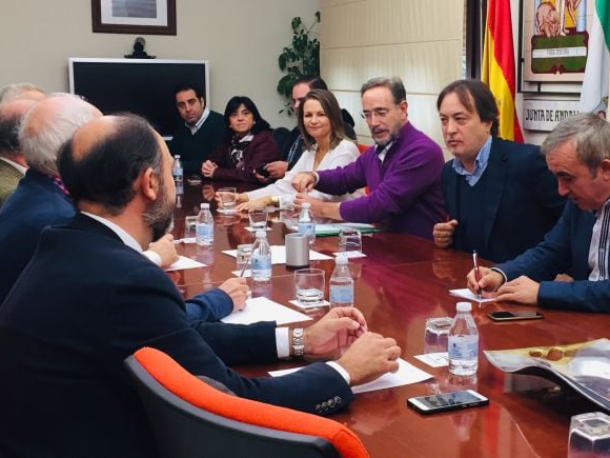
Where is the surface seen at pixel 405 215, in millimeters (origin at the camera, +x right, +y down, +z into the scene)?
(459, -63, 4239)

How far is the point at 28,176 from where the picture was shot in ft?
8.40

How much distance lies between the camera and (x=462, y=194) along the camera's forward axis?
3.78 metres

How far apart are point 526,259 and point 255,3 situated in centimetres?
571

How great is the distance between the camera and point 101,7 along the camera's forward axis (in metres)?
7.68

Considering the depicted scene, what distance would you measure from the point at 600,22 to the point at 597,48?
13 centimetres

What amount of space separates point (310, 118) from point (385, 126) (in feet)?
2.61

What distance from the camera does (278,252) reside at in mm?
3440

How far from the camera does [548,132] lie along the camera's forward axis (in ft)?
17.8

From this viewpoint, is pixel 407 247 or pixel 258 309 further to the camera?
pixel 407 247

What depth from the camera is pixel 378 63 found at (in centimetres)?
715

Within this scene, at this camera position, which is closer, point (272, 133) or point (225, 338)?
point (225, 338)

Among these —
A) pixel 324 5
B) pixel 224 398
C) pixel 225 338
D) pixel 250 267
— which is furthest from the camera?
pixel 324 5

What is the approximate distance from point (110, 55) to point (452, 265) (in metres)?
5.31

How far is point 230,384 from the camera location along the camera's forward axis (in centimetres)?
160

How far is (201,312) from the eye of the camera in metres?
2.33

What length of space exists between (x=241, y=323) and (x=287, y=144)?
4325 millimetres

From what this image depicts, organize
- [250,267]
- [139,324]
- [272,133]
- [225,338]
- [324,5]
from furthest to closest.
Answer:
[324,5]
[272,133]
[250,267]
[225,338]
[139,324]

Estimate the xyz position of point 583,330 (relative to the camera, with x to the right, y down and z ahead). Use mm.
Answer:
(684, 249, 2248)

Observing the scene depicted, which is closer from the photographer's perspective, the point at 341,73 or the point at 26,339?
the point at 26,339

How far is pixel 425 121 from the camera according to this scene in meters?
6.45

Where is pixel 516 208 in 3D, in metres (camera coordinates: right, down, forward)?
(0.84, -0.08, 3.63)

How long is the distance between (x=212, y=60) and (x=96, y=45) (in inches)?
38.6
